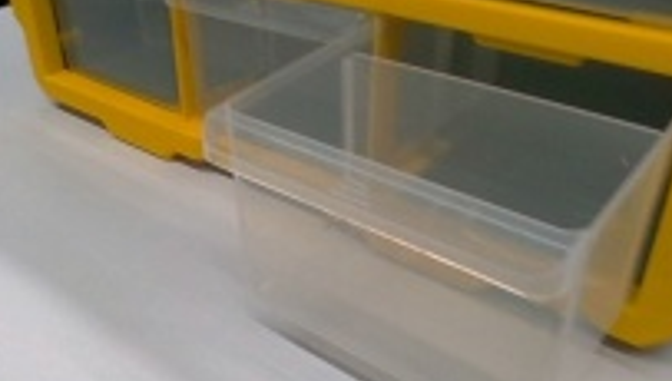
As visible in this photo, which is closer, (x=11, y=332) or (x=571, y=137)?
(x=571, y=137)

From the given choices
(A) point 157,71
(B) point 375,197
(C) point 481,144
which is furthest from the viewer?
(A) point 157,71

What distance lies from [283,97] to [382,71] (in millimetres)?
41

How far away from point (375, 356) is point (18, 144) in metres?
0.29

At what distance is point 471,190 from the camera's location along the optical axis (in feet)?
0.89

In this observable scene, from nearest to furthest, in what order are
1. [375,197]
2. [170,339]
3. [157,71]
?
[375,197] < [170,339] < [157,71]

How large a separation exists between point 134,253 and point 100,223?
34 mm

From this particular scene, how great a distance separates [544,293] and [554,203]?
8.7 cm

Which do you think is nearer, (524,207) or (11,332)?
(524,207)

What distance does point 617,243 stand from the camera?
0.21 meters

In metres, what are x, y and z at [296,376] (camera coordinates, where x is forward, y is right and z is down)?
(0.266, -0.015, 0.069)

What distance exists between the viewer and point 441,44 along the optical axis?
284 millimetres

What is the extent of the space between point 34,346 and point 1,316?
27 millimetres

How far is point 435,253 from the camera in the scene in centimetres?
18.4

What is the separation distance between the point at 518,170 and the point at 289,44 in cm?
12.8

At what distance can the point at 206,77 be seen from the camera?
375 millimetres

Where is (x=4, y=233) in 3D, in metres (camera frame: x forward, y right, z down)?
(0.343, -0.165, 0.021)

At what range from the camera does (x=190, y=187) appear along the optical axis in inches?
14.93

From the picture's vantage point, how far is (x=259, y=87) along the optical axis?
0.781 ft

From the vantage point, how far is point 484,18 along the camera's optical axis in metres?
0.26

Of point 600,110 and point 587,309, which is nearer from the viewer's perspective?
point 587,309

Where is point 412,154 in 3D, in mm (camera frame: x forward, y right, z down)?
(277, 28, -14)

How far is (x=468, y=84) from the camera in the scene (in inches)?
9.83
